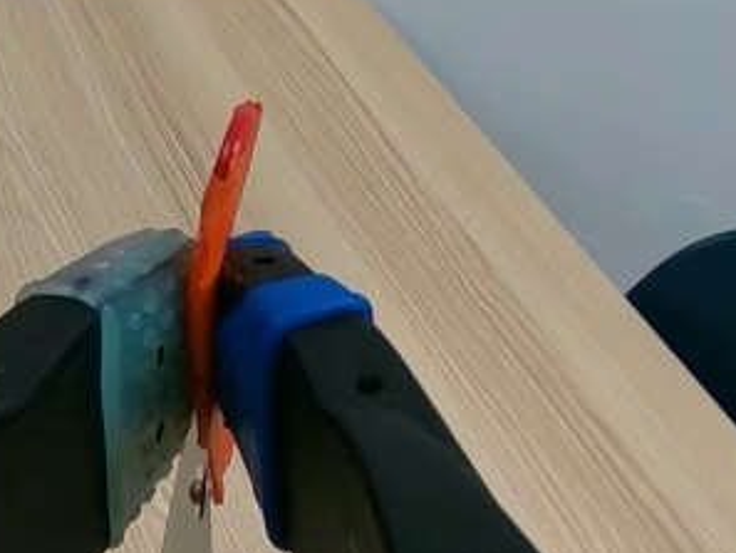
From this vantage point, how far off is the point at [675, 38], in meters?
0.784 m
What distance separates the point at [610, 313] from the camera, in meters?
0.577 m
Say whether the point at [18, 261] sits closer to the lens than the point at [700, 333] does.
Yes
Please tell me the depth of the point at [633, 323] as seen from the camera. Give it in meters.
0.575 m
